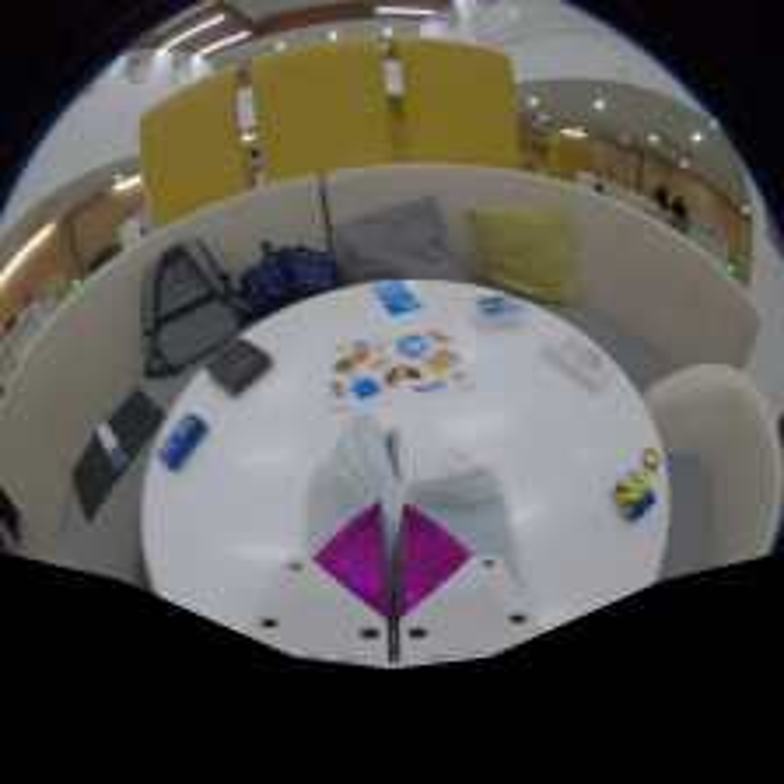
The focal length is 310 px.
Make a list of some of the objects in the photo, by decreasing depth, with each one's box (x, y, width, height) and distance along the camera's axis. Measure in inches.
gray pillow: [332, 196, 134, 88]; 40.6 in
dark blue bag: [242, 242, 94, 73]; 39.5 in
yellow green pillow: [469, 203, 109, 101]; 38.4 in
gray backpack: [140, 242, 112, 136]; 35.4 in
blue card packet: [374, 284, 50, 31]; 24.4 in
sticker sheet: [329, 329, 147, 77]; 18.9 in
black wallet: [206, 340, 64, 56]; 18.7 in
white box: [542, 332, 67, 56]; 17.4 in
blue can: [158, 413, 48, 56]; 15.3 in
yellow minion keychain: [616, 448, 42, 74]; 10.5 in

